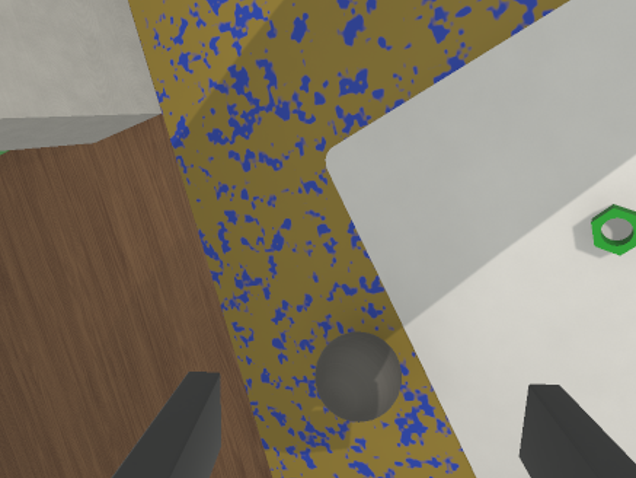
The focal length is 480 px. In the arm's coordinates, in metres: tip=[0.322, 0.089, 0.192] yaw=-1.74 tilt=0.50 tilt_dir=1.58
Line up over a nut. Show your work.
Nut: pixel (622, 244)
Spot straight below the gripper: (507, 236)
Gap right in the picture ≈ 0.050 m
Gap up in the picture ≈ 0.008 m
Picture right, in the arm's axes = (cos(yaw), sin(yaw)) = (cos(-1.74), sin(-1.74)) = (-0.168, -0.986)
Picture up, in the arm's axes = (-sin(yaw), cos(yaw)) = (0.986, -0.168)
Move = gap right · picture right + gap up · picture up = 0.050 · (-0.168, -0.986) + 0.008 · (0.986, -0.168) = (-0.001, -0.051) m
Target = tip + move = (0.322, 0.089) + (-0.001, -0.051) = (0.321, 0.038) m
Distance to move = √((-0.001)² + (-0.051)²) = 0.051 m
Already lined up (within 0.02 m)? 0.051 ≥ 0.02, so no
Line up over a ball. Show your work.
Ball: pixel (358, 376)
Spot straight below the gripper: (507, 236)
Gap right in the picture ≈ -0.061 m
Gap up in the picture ≈ -0.079 m
Picture right, in the arm's axes = (cos(yaw), sin(yaw)) = (cos(-1.74), sin(-1.74)) = (-0.168, -0.986)
Picture up, in the arm's axes = (-sin(yaw), cos(yaw)) = (0.986, -0.168)
Move = gap right · picture right + gap up · picture up = -0.061 · (-0.168, -0.986) + (-0.079) · (0.986, -0.168) = (-0.068, 0.073) m
Target = tip + move = (0.322, 0.089) + (-0.068, 0.073) = (0.254, 0.162) m
Distance to move = √((-0.068)² + 0.073²) = 0.100 m
Already lined up (within 0.02 m)? 0.100 ≥ 0.02, so no
